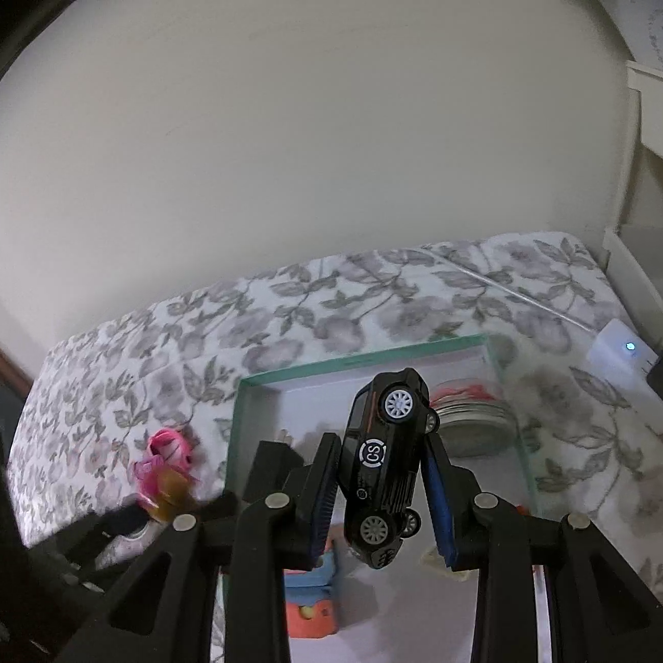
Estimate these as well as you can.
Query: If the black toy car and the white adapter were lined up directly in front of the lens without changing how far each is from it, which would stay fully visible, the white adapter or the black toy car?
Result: the black toy car
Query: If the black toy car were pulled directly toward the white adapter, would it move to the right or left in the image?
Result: right
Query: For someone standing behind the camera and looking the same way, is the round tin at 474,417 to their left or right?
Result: right
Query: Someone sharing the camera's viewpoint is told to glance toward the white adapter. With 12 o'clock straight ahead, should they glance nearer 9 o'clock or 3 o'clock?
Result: 3 o'clock
